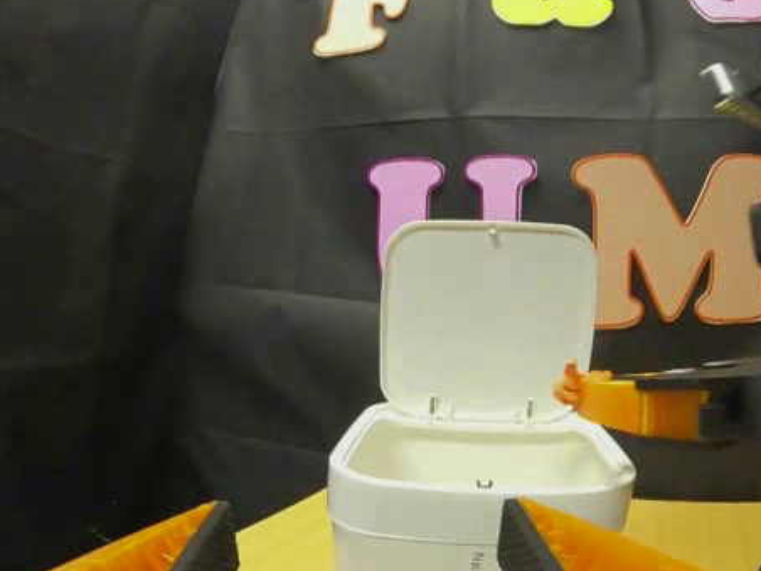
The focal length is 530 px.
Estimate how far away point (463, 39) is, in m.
0.888
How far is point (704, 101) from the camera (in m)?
0.690
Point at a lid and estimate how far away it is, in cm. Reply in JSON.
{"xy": [490, 285], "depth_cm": 42.8}
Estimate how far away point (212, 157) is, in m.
1.081
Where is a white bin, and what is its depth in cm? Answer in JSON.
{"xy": [468, 440], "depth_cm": 43.1}
